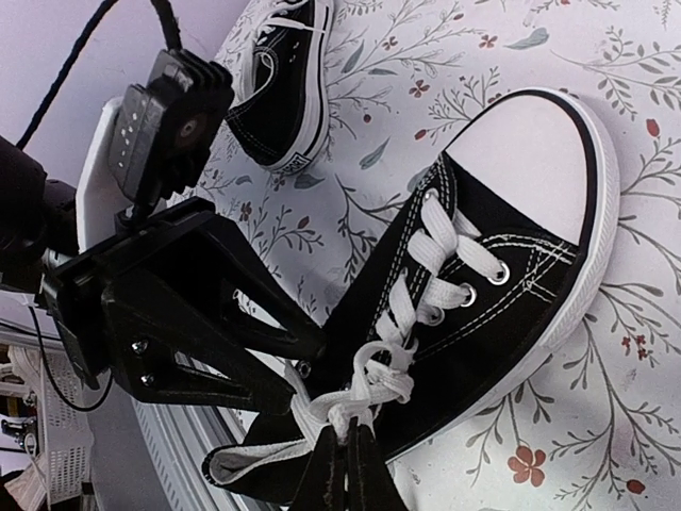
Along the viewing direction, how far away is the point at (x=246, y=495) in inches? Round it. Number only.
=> 6
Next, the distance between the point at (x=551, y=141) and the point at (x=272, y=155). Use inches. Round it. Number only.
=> 7
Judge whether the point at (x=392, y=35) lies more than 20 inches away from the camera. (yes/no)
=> no
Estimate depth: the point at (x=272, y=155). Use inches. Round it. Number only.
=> 10
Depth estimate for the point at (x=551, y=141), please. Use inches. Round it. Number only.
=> 4
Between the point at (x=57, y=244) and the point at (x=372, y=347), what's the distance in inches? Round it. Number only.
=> 6
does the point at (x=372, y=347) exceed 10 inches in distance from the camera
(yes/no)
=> no
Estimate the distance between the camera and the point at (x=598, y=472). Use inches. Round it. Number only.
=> 4
